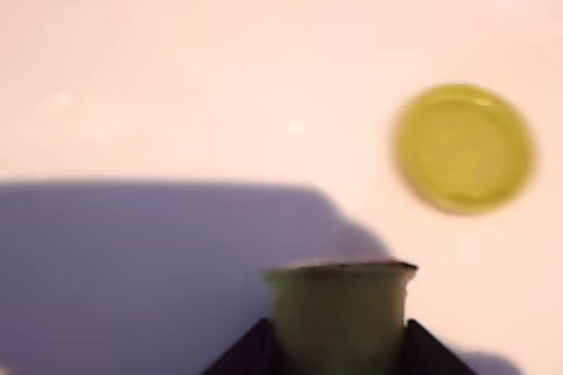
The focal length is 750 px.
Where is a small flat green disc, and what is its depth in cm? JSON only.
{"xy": [463, 147], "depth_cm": 16.6}
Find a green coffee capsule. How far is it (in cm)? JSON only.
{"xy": [336, 349], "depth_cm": 11.5}
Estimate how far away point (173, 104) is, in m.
0.159
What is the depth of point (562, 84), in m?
0.173
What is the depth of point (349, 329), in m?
0.115
